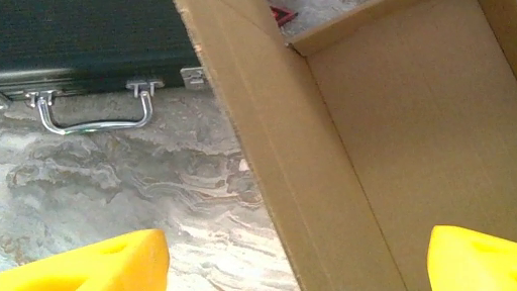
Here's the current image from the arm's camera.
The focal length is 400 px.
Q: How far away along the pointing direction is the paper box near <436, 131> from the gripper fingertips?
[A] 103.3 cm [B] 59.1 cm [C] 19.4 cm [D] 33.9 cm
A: C
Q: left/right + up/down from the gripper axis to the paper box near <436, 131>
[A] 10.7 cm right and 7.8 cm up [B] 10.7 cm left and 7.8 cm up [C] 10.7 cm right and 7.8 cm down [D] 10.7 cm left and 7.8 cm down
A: C
